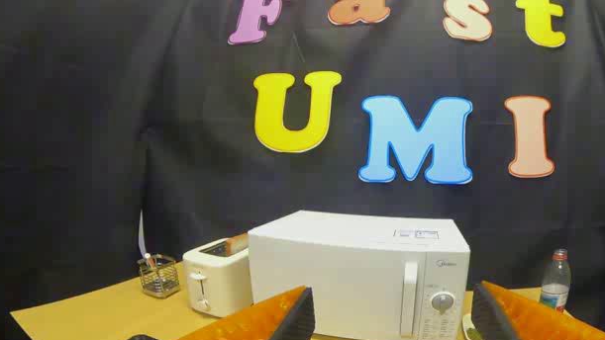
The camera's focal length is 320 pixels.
farthest of the spot at (151, 82) and the spot at (465, 212): The spot at (151, 82)
distance from camera to the spot at (315, 256): 54.6cm
the spot at (596, 198) camera distance: 68.1cm
which nearer the spot at (583, 97) vs the spot at (225, 134): The spot at (583, 97)
3D dist the spot at (151, 82) to the spot at (252, 181): 65.7cm
